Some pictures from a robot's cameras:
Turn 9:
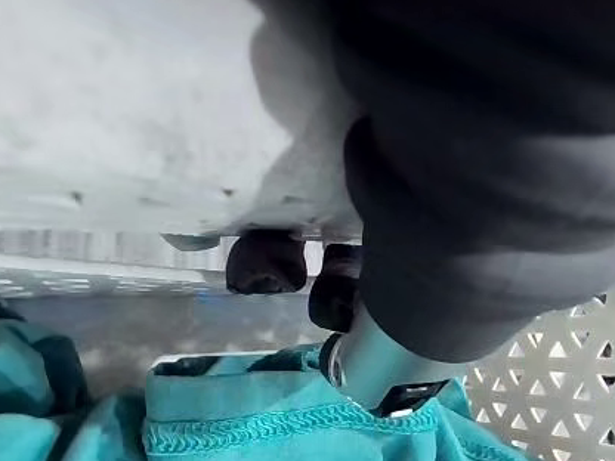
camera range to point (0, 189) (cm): 6
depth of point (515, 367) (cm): 19
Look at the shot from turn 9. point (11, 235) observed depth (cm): 8
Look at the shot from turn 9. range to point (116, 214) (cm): 7
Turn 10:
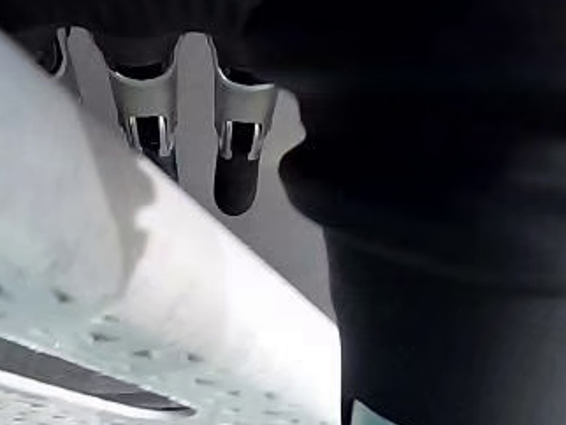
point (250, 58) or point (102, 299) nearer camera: point (250, 58)
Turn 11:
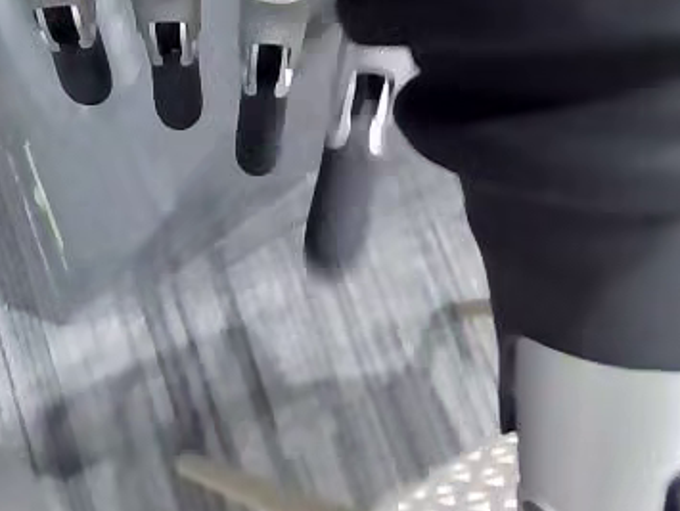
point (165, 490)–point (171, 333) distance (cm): 14
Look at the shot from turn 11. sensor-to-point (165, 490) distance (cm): 55
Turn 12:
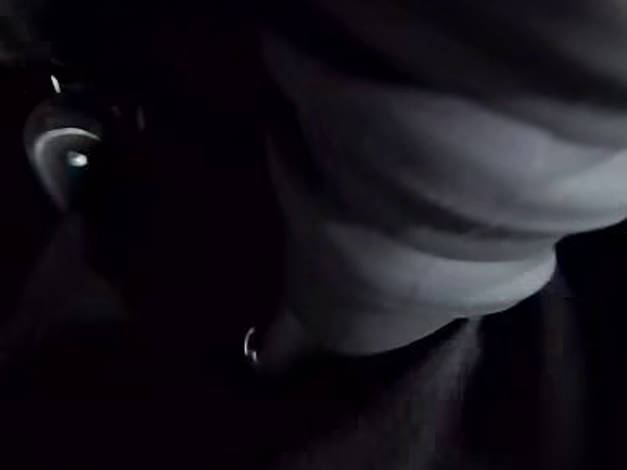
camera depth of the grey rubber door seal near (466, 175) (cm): 7
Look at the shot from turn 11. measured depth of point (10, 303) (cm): 51
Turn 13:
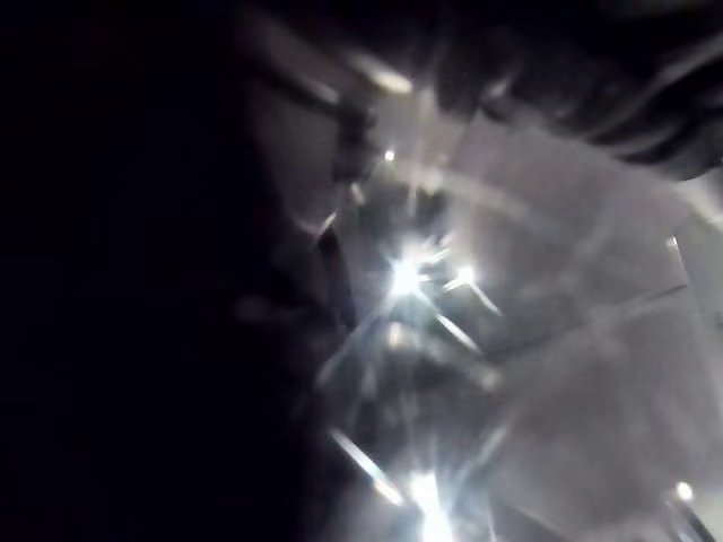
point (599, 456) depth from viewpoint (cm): 18
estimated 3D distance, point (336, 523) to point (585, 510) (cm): 13
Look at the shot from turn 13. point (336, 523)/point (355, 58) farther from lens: point (336, 523)
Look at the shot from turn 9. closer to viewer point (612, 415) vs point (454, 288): point (454, 288)
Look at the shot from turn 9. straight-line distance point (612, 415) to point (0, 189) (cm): 20
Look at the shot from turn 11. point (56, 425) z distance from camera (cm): 51
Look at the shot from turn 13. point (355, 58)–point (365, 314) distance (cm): 15
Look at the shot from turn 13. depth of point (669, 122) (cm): 12
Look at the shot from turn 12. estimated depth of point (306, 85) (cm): 6
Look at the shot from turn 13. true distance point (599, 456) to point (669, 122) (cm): 16
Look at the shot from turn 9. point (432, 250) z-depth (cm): 6
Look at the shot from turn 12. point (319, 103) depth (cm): 6
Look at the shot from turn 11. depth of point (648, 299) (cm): 6
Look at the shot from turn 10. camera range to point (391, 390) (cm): 7
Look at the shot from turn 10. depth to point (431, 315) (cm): 6
